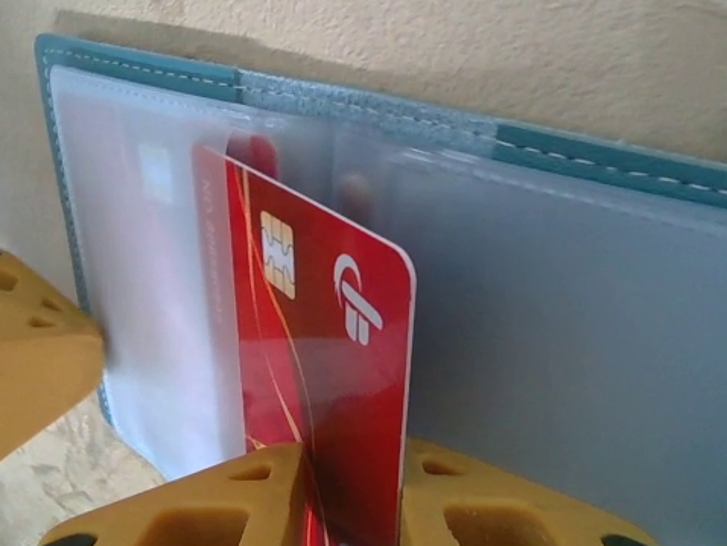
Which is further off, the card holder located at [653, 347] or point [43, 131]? point [43, 131]
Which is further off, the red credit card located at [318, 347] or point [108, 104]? point [108, 104]
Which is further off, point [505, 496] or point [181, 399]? point [181, 399]
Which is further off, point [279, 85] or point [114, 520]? point [279, 85]
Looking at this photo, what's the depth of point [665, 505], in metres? 0.083 m
